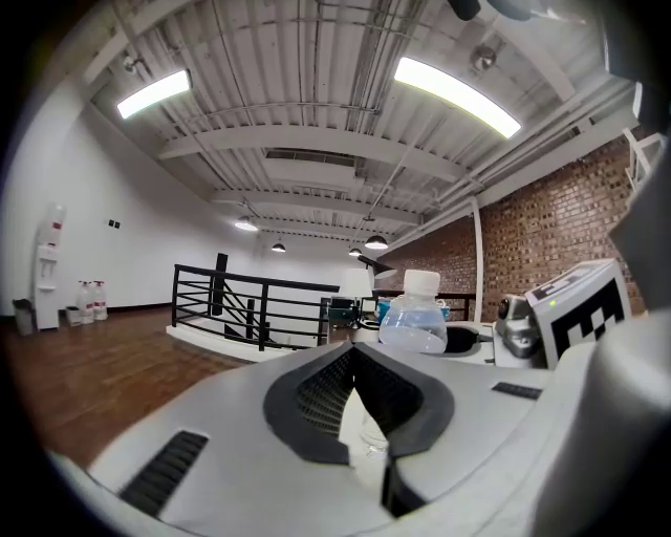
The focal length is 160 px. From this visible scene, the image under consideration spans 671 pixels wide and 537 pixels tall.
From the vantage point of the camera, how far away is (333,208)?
3307 mm

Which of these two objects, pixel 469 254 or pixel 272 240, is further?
pixel 272 240

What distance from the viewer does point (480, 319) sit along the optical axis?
1718 millimetres

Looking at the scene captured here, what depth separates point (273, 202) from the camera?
315.0 cm

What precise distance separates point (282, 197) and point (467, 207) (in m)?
3.586

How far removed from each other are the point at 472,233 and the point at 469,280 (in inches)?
29.74

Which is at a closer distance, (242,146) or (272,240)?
(242,146)

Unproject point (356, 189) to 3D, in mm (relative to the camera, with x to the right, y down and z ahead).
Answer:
(265, -1498, 2913)

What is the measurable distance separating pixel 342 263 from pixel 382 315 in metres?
4.235

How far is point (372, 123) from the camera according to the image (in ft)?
4.863

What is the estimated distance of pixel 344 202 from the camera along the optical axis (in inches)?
131.09

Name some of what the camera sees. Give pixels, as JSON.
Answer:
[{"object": "bottle", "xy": [414, 317]}]

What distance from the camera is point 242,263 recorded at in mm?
4641

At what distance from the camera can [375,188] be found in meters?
2.666

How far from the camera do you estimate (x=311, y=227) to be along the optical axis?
4698 millimetres

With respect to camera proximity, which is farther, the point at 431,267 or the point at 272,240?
the point at 272,240

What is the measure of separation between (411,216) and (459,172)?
171.3 centimetres

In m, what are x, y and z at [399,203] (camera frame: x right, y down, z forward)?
(1.232, -1.347, 3.215)
